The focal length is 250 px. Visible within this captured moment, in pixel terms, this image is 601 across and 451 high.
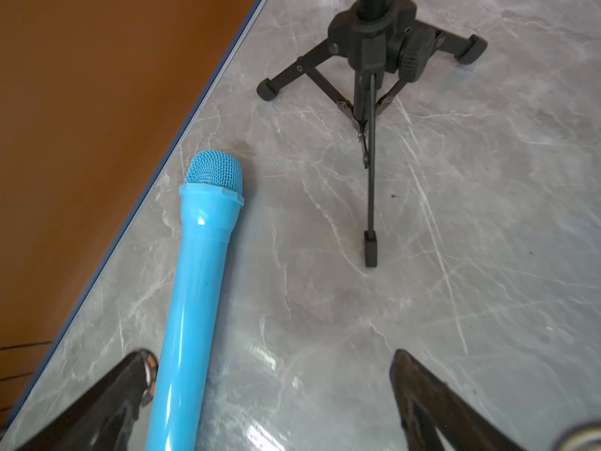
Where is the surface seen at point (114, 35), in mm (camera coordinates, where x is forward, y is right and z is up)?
(193, -158, 152)

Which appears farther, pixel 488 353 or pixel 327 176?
pixel 327 176

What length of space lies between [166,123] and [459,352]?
0.320m

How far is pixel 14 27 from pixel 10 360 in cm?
27.7

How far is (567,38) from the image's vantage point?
20.2 cm

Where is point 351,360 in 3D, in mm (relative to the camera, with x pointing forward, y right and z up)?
(169, 31, -81)

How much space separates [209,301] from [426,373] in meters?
0.132

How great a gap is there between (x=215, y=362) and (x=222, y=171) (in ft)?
0.429

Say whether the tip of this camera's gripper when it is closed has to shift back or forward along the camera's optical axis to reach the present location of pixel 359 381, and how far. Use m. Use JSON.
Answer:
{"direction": "forward", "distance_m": 0.071}

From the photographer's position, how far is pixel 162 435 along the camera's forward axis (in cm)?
14.6

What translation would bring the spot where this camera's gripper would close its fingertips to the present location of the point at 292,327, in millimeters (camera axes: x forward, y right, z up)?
(84, 5, -18)

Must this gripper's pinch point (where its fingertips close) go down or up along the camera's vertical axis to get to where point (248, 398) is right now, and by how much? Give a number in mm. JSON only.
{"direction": "down", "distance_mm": 63}

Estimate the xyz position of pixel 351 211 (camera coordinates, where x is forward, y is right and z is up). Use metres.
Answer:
(0.193, 0.036, 0.010)

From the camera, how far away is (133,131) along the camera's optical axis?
0.239m

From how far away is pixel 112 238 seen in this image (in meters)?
0.259

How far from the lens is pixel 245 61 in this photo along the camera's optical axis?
0.810 feet

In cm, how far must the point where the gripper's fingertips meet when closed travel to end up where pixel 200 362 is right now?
9.4

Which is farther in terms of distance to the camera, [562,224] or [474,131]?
[474,131]

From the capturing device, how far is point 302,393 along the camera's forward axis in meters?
0.168

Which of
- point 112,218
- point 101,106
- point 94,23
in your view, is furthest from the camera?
point 112,218

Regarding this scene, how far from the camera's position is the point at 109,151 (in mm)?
224

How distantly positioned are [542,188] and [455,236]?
0.058 meters

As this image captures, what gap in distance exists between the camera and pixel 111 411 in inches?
2.74

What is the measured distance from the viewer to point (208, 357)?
6.59 inches

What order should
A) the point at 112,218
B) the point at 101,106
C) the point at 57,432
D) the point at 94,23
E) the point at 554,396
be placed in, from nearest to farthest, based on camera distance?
the point at 57,432 < the point at 554,396 < the point at 94,23 < the point at 101,106 < the point at 112,218

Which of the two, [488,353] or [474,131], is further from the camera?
[474,131]
